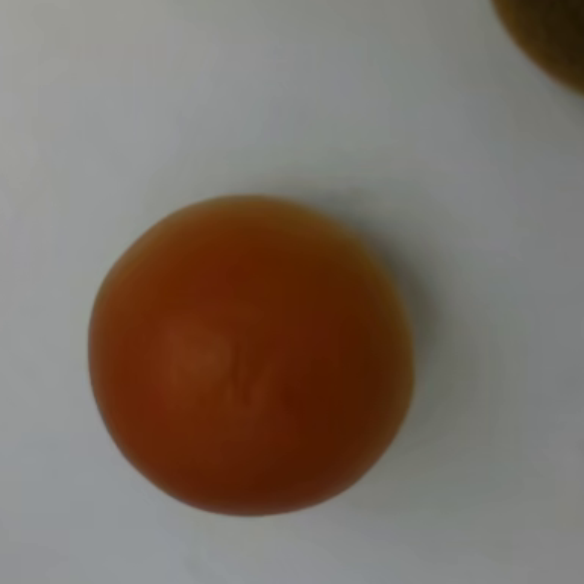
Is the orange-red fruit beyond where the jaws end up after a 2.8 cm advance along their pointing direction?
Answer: Yes
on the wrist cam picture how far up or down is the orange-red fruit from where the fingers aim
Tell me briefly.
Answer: You need 0.7 cm up.
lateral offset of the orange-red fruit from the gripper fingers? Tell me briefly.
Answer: Roughly 0.6 cm left for the orange-red fruit.
